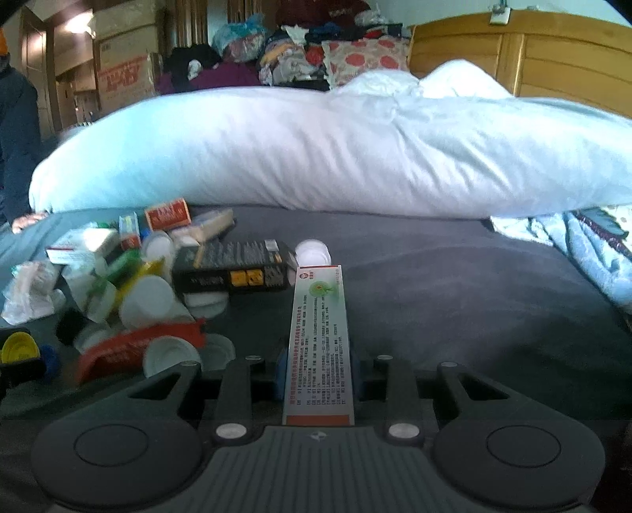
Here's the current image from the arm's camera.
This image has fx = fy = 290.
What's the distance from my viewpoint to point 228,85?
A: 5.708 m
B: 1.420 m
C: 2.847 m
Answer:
B
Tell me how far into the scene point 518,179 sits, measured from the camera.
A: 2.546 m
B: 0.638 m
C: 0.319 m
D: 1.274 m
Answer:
C
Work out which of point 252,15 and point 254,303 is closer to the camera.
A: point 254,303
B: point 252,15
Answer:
A
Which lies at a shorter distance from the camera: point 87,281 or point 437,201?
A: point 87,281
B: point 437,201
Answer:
A
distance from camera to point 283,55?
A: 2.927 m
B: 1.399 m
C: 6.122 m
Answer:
B
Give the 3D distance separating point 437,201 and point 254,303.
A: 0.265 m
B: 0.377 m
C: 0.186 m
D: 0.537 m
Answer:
A
